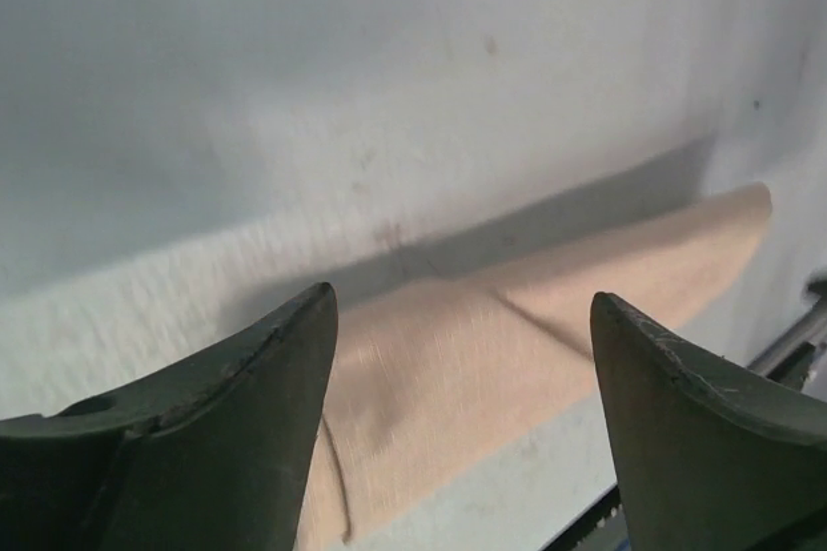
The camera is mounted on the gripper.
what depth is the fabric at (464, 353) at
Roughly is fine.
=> 196 mm
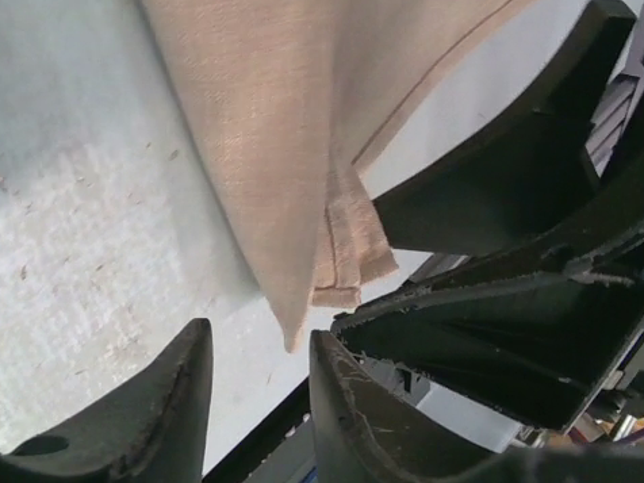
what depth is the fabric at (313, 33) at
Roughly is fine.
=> 171 mm
